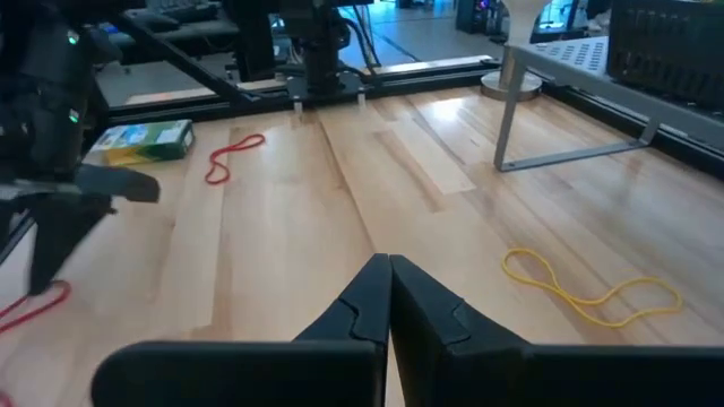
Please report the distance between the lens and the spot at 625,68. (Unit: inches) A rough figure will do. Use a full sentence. The spot at 625,68 lies at roughly 10 in from the camera.
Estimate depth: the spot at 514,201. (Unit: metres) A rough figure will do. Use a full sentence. From the viewpoint of this photo, the spot at 514,201 is 0.38 m away.
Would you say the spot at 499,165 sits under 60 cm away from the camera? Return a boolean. True
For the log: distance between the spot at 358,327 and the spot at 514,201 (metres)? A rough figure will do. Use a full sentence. The actual distance between the spot at 358,327 and the spot at 514,201 is close to 0.35 m.
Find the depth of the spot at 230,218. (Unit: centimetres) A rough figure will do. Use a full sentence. The z-distance from the camera to the spot at 230,218 is 38 cm.
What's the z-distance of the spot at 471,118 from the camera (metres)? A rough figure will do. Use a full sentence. From the lens, the spot at 471,118 is about 0.56 m away.
